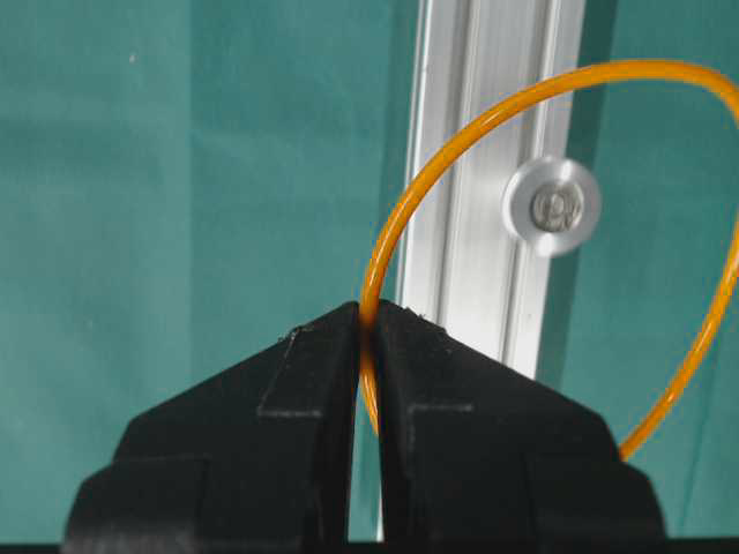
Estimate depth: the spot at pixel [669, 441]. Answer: The z-distance from the camera to the spot at pixel [669, 441] is 37.1 cm.
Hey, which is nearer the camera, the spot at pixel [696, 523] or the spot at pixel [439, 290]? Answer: Between the spot at pixel [696, 523] and the spot at pixel [439, 290], the one more in the foreground is the spot at pixel [439, 290].
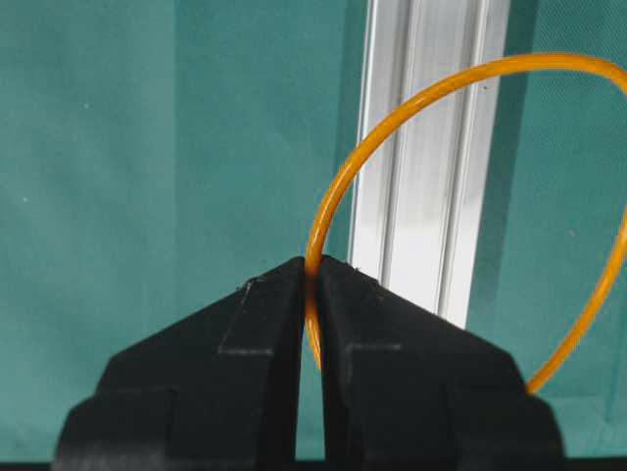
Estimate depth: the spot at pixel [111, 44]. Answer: The z-distance from the camera to the spot at pixel [111, 44] is 30.1 cm.
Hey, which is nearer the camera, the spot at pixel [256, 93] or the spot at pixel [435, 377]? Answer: Between the spot at pixel [256, 93] and the spot at pixel [435, 377], the one more in the foreground is the spot at pixel [435, 377].
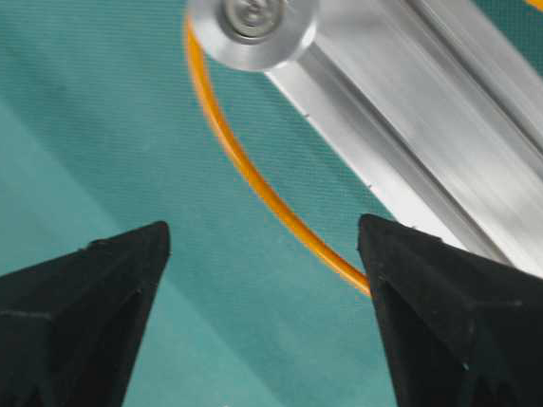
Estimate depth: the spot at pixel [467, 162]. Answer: The z-distance from the camera to the spot at pixel [467, 162] is 19.3 cm.
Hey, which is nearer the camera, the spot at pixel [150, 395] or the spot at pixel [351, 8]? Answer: Between the spot at pixel [150, 395] and the spot at pixel [351, 8], the one more in the foreground is the spot at pixel [351, 8].
